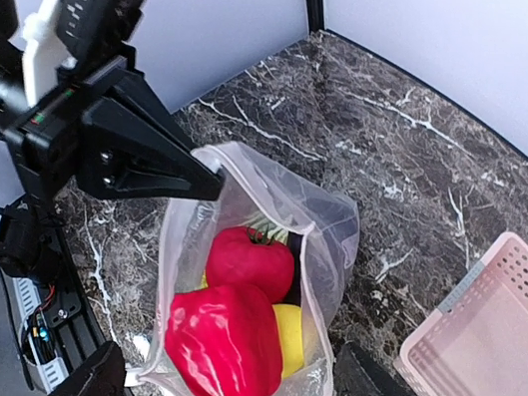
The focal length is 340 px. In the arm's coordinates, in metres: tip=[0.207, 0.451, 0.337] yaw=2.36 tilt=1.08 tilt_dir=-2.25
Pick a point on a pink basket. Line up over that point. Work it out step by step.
Pink basket: at (479, 361)
Going straight down, the gripper lands at: (268, 381)
Offset right in the image ≈ 0.249 m
Offset up in the image ≈ -0.008 m, ignoring height (the point only appears above the landing spot because of the viewpoint)
Image right, in the arm's axes = (cos(yaw), sin(yaw)) = (cos(2.36), sin(2.36)) = (-0.710, 0.704)
Image up, in the arm's axes = (-sin(yaw), cos(yaw)) = (-0.704, -0.710)
Move = offset right × image right + offset up × image up = 0.249 × (-0.710, 0.704) + (-0.008) × (-0.704, -0.710) = (-0.171, 0.181) m
New position = tip + move = (0.207, 0.451) + (-0.171, 0.181) = (0.036, 0.632) m
Distance to move = √((-0.171)² + 0.181²) = 0.249 m
Lined up before moving (within 0.02 m)? 0.249 ≥ 0.02, so no
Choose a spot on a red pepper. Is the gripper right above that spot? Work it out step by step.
Red pepper: at (222, 336)
Going straight down, the gripper lands at: (268, 381)
Offset right in the image ≈ -0.026 m
Offset up in the image ≈ 0.028 m
Image right, in the arm's axes = (cos(yaw), sin(yaw)) = (cos(2.36), sin(2.36)) = (-0.710, 0.704)
Image up, in the arm's axes = (-sin(yaw), cos(yaw)) = (-0.704, -0.710)
Move = offset right × image right + offset up × image up = -0.026 × (-0.710, 0.704) + 0.028 × (-0.704, -0.710) = (-0.001, -0.038) m
New position = tip + move = (0.207, 0.451) + (-0.001, -0.038) = (0.206, 0.413) m
Distance to move = √((-0.001)² + (-0.038)²) = 0.038 m
Lined up (within 0.02 m)? 0.038 ≥ 0.02, so no
